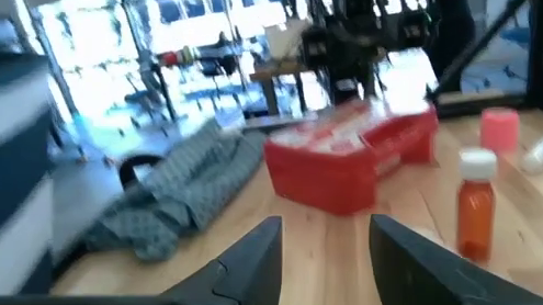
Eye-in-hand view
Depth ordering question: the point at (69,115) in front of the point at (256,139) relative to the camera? No.
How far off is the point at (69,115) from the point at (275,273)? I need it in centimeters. 587.7 cm.
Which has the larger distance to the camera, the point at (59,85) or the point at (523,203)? The point at (59,85).
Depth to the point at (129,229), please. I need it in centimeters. 45.2 cm.
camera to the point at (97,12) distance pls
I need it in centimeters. 490.1 cm.
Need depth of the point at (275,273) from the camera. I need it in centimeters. 8.8 cm.
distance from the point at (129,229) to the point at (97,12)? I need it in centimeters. 528.8 cm.
